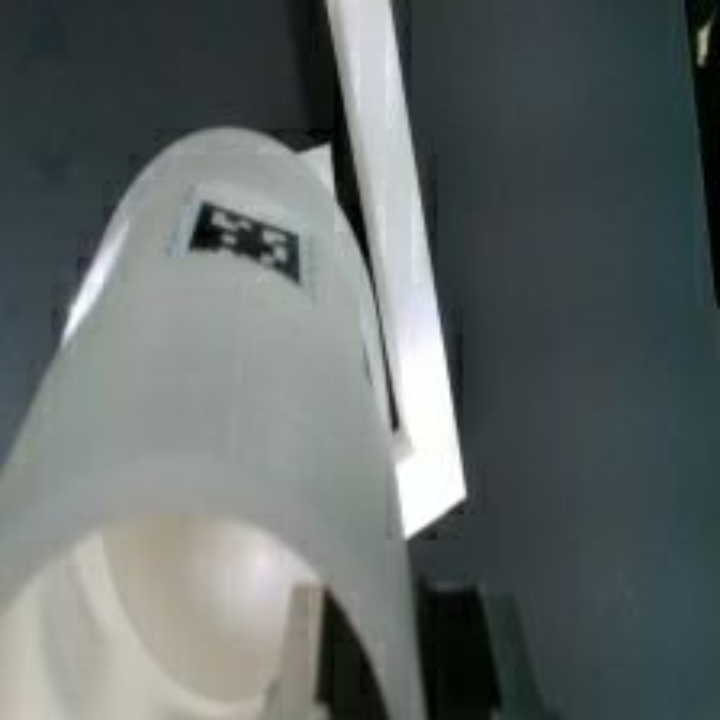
how far away is point (638, 171) from the camera in this shot
A) 0.506 meters B) 0.073 meters C) 0.139 meters D) 0.265 meters

D

What's the depth of point (413, 548) in this frame?
A) 0.258 meters B) 0.144 meters

A

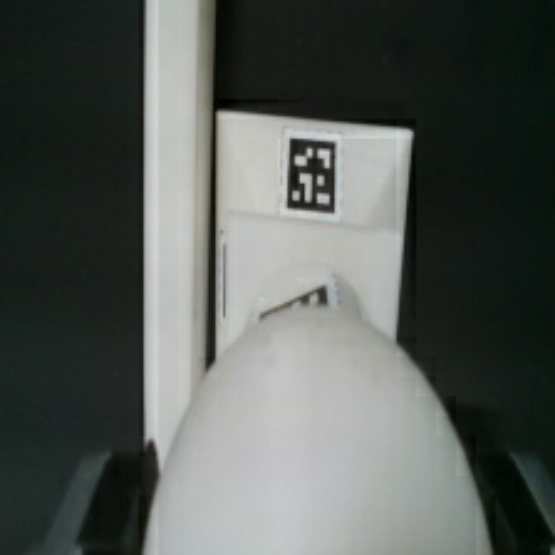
how far away is point (449, 328) from the camera in this shot
A) 0.190 meters B) 0.097 meters C) 0.050 meters

A

What's the depth of point (130, 189) in this frame?
A) 0.093 meters B) 0.382 meters C) 0.189 meters D) 0.772 meters

C

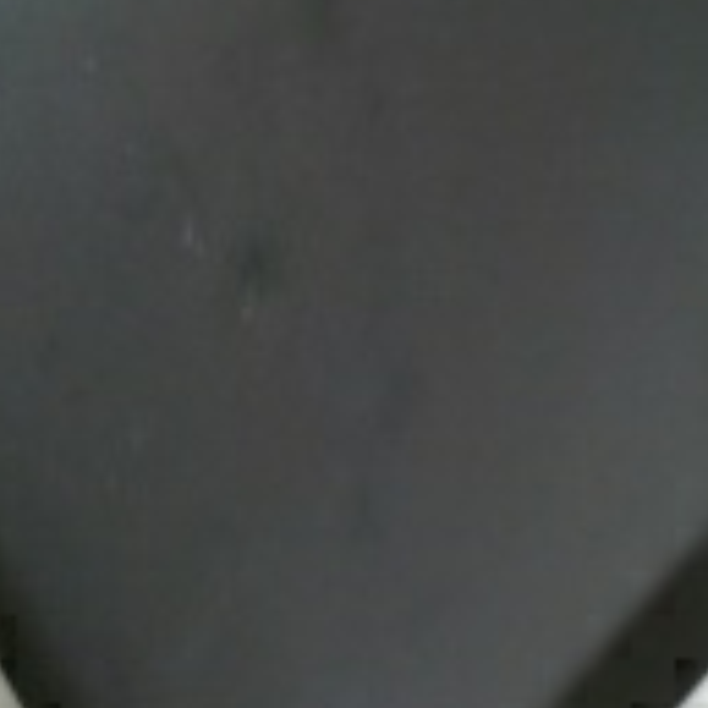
how far away is point (699, 216) from the camera in this shot
A) 0.390 meters B) 0.188 meters

B

What's the depth of point (677, 183) in this frame?
A) 0.332 meters B) 0.187 meters C) 1.048 meters D) 0.590 meters

B

